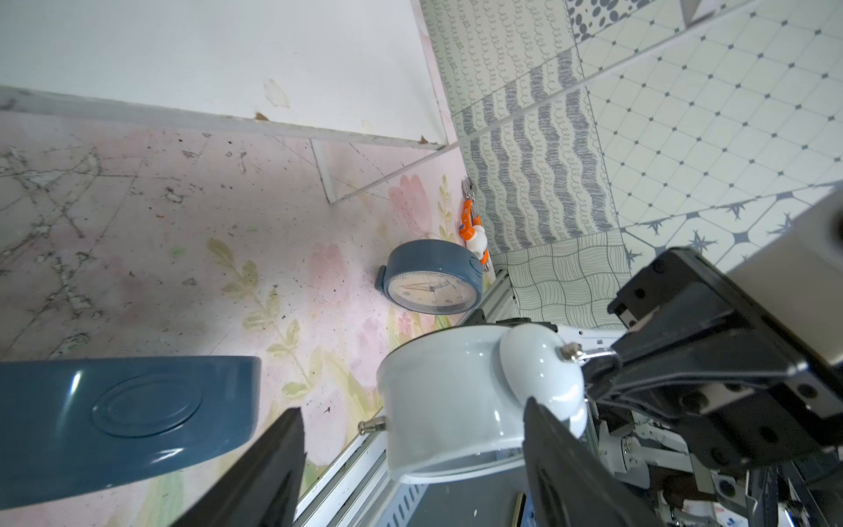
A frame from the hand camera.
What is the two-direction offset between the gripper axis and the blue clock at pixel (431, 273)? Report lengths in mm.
Shift 18 mm to the right and 74 mm down.
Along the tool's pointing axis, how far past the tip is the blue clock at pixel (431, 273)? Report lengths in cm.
22.0 cm along the approach axis.
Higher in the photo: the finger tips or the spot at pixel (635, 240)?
In the photo, the spot at pixel (635, 240) appears higher than the finger tips.
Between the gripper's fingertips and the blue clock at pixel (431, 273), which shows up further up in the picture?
In the picture, the blue clock at pixel (431, 273) appears further up.
